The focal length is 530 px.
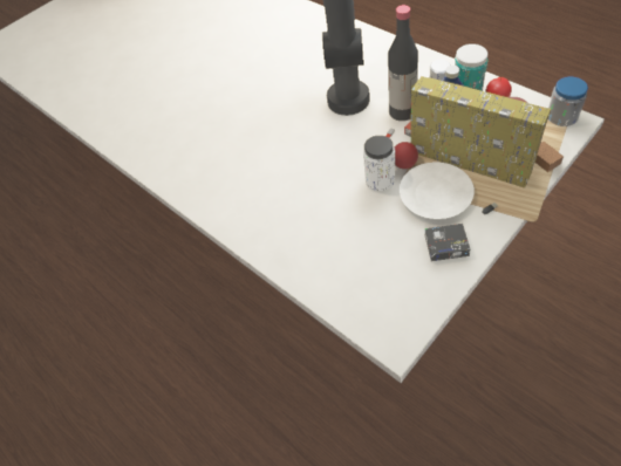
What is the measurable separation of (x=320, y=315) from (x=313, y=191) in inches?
13.30

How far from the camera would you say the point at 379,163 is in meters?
1.182

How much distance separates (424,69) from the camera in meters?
1.504

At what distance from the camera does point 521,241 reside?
192.9 centimetres

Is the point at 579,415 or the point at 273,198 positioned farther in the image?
the point at 579,415

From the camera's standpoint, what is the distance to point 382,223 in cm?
121.4

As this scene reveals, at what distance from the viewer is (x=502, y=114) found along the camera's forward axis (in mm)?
1085

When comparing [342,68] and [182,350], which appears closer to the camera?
[342,68]

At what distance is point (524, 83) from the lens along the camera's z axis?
2410 mm

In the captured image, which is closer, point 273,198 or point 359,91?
point 273,198

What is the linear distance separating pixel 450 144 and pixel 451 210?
0.528 feet

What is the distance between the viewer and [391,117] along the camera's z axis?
55.40 inches

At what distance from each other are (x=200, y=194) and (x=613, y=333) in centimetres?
137.6

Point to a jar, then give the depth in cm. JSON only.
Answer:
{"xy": [379, 163], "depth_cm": 118.2}

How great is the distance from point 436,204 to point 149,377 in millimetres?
1183

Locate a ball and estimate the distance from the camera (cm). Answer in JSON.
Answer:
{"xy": [405, 155], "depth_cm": 124.6}

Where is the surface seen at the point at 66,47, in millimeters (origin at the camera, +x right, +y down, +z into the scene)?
(-819, -624, 1810)

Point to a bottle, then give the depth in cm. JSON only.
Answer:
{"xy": [402, 68], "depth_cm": 125.9}

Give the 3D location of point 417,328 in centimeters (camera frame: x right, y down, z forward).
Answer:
(21.5, 19.2, 105.3)

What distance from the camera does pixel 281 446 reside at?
1.634 m
